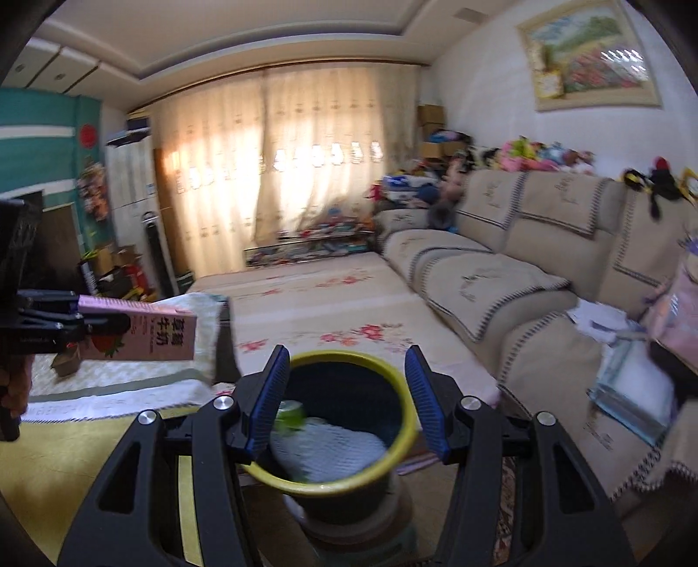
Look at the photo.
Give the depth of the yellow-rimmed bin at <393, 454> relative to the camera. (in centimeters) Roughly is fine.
23 centimeters.
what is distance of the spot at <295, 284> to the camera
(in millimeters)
2004 millimeters.
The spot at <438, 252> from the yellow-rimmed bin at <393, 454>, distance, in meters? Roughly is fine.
1.39 meters.
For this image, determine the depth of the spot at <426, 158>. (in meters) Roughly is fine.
2.39 meters.
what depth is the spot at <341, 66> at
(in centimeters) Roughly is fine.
215 centimeters.
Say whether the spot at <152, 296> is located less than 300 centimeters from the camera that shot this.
Yep.
